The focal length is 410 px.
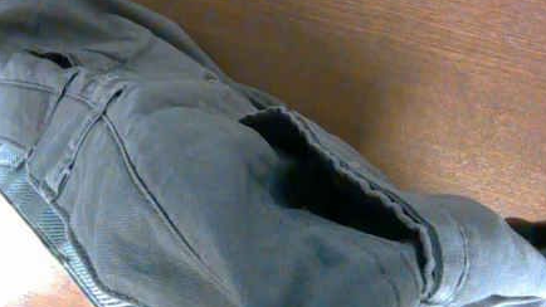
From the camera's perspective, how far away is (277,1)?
0.401 metres

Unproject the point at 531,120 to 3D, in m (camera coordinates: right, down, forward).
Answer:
(0.236, -0.030, 0.369)

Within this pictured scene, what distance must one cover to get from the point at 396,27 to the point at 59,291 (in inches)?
17.30

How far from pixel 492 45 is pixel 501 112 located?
2.43 inches

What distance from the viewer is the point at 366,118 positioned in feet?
1.277

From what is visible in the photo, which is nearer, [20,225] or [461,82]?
[461,82]

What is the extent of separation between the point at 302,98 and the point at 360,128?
0.063 m

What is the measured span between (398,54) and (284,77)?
0.109 m

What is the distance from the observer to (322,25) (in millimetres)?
395

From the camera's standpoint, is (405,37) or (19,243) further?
(19,243)

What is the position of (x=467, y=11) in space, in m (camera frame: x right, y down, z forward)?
(0.179, -0.130, 0.377)

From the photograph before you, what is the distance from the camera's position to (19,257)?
44.0 cm

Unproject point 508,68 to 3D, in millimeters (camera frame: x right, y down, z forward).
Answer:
(216, -78, 372)

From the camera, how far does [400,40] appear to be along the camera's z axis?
1.264 ft

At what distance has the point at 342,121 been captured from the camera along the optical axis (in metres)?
0.392

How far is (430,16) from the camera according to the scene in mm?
382

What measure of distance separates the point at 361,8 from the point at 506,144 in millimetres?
184

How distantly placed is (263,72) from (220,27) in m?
0.063

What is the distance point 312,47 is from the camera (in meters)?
0.396

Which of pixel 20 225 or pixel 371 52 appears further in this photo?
pixel 20 225

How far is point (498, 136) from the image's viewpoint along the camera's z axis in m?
0.373
